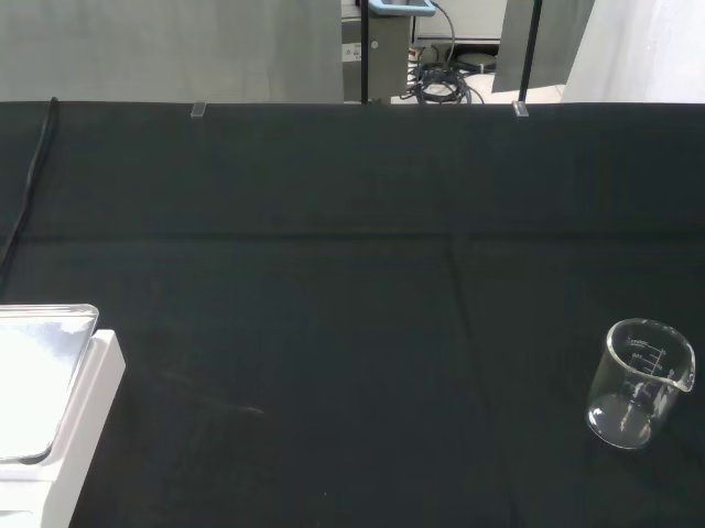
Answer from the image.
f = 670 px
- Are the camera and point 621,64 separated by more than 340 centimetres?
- No
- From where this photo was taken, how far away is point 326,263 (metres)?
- Roughly 0.792 metres
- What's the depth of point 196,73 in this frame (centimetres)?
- Roughly 196.5 centimetres
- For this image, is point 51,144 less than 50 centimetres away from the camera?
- No
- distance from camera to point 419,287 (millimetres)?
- Roughly 761 millimetres
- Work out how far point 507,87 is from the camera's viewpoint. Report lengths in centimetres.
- Roughly 218.1 centimetres
